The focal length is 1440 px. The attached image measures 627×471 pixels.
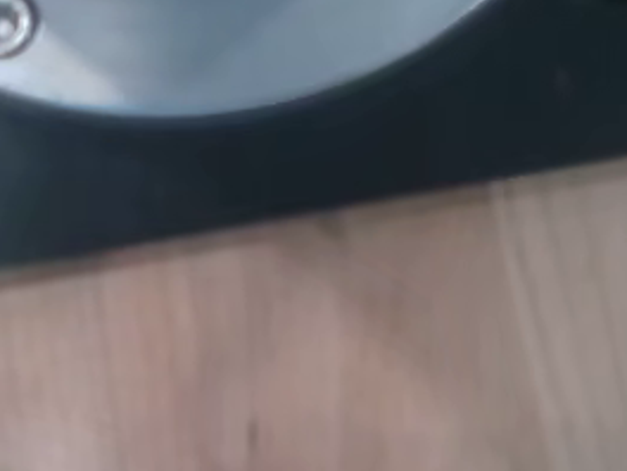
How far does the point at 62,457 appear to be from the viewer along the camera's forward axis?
177mm

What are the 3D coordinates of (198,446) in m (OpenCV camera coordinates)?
(-0.014, 0.026, 0.178)

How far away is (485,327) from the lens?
180 mm

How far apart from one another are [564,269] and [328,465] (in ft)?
0.12

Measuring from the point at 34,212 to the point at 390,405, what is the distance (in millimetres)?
50

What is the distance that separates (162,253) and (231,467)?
28mm

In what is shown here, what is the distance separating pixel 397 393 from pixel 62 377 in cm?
4.1

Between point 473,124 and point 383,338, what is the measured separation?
0.03 metres

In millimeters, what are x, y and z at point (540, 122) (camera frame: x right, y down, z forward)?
(28, -14, 179)

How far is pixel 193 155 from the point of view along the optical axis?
0.534 ft

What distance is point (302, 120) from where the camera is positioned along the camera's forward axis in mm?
163

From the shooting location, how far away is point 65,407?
0.18m

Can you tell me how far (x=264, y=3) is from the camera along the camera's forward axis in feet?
0.47

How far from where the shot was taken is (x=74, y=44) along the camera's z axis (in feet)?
0.53

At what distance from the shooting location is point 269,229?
181 mm

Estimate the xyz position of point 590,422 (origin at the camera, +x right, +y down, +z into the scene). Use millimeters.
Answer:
(34, 23, 180)

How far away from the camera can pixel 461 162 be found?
0.584ft

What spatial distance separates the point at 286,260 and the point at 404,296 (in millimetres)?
15
